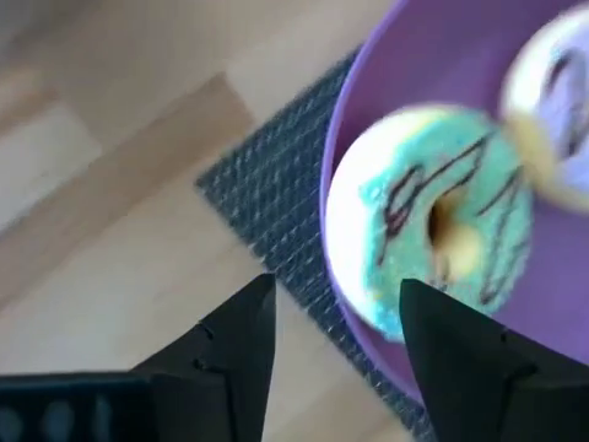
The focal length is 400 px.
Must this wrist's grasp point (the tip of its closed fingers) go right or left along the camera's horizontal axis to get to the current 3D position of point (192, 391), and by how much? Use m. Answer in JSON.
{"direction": "left", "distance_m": 0.025}

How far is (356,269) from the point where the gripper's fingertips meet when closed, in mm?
12

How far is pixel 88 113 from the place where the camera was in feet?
0.475

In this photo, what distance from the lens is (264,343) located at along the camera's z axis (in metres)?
0.085

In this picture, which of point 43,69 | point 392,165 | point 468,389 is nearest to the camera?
point 468,389

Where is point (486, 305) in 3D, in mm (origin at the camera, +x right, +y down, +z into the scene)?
(66, 29, 133)

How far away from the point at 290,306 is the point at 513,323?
10.0 cm

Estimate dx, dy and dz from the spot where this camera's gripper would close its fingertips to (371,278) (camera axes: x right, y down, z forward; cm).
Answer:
(0.9, -0.3, 0.9)

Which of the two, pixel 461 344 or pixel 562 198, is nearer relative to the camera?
pixel 461 344

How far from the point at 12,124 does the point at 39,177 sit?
2.0cm

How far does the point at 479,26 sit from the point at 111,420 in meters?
0.174

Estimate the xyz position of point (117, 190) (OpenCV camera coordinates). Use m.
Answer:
(-0.065, -0.011, 0.149)

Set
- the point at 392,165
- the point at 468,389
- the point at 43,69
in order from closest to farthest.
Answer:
the point at 468,389 < the point at 392,165 < the point at 43,69

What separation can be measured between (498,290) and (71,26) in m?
0.176

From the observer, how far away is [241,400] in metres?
0.068

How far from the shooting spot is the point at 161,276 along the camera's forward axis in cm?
15.4

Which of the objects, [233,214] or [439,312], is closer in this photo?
[439,312]

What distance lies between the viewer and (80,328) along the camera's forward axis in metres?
0.152

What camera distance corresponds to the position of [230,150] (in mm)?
153

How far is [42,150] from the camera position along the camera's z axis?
14.4 centimetres

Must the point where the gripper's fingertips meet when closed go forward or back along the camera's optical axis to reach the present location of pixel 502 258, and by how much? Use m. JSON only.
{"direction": "forward", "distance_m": 0.026}

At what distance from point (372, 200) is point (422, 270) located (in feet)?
0.089

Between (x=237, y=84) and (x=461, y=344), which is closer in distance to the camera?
(x=461, y=344)

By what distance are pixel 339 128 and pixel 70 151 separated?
0.097 metres

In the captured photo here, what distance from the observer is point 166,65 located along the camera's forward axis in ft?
0.482

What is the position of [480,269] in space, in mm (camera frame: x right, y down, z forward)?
(63, 16, 132)

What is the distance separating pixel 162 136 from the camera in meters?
0.149
